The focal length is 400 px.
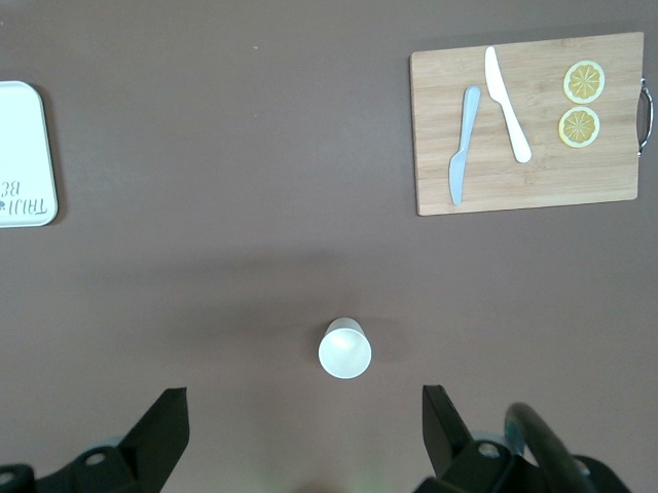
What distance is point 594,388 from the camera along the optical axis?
66.1 centimetres

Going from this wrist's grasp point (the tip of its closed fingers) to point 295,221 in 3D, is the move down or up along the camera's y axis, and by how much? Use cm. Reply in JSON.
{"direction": "up", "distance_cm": 10.2}

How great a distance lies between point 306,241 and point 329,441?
1.158ft

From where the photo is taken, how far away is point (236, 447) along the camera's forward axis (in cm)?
69.8

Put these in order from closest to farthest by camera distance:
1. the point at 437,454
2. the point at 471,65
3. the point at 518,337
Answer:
1. the point at 437,454
2. the point at 471,65
3. the point at 518,337

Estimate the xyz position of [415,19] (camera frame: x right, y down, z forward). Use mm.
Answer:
(124, -339, 583)

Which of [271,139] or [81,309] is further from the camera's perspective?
[81,309]

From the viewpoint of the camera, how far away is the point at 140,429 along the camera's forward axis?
0.391 ft

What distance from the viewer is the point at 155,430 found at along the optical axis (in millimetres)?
121

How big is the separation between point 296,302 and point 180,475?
39.0 centimetres

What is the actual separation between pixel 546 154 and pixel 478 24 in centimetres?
21.9

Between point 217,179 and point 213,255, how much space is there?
0.122 metres

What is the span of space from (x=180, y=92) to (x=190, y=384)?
480mm

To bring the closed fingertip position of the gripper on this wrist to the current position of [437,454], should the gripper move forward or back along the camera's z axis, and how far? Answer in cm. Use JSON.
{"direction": "back", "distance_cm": 4.0}

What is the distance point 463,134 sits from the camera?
1.959 ft

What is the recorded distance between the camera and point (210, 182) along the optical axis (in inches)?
24.68

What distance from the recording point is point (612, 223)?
2.028 feet

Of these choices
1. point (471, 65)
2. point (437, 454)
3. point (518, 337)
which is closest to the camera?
point (437, 454)

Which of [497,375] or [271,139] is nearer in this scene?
[271,139]

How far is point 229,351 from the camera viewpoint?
2.199ft

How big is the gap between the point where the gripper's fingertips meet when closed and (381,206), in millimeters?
486

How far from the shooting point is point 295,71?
0.598 metres

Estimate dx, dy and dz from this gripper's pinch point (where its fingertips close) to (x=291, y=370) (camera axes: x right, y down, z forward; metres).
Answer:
(-0.057, 0.147, 0.508)

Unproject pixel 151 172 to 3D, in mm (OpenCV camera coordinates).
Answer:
(-285, -121, 627)

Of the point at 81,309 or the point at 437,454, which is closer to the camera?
the point at 437,454

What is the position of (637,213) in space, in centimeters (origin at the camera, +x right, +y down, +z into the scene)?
(47.8, -5.5, 61.4)

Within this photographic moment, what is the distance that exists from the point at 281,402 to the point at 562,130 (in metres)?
0.626
